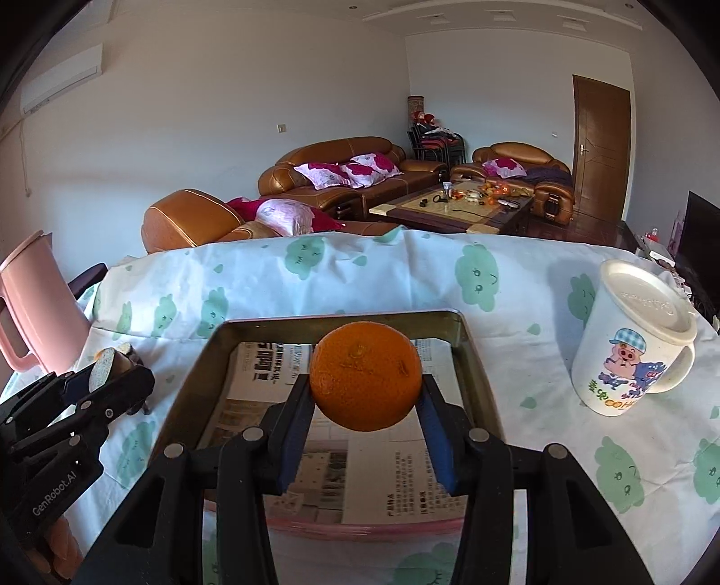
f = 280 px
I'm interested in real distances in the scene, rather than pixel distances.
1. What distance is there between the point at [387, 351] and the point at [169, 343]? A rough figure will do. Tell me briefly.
Roughly 0.29m in a straight line.
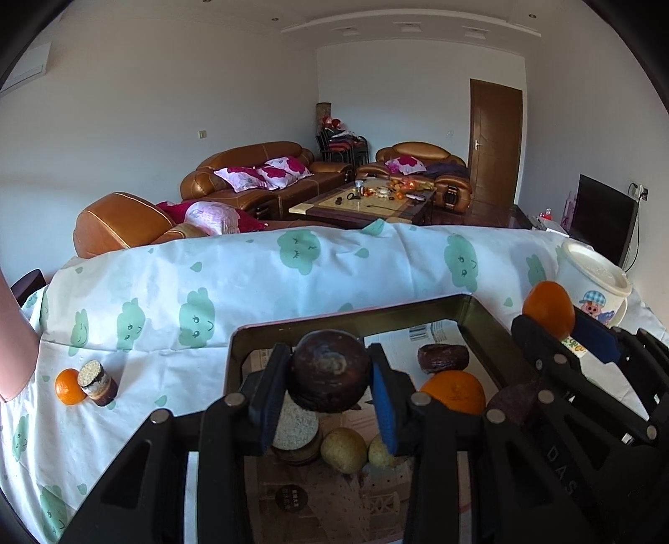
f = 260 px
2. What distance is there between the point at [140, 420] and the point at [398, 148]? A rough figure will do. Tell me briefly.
Roughly 4.08m in a straight line.
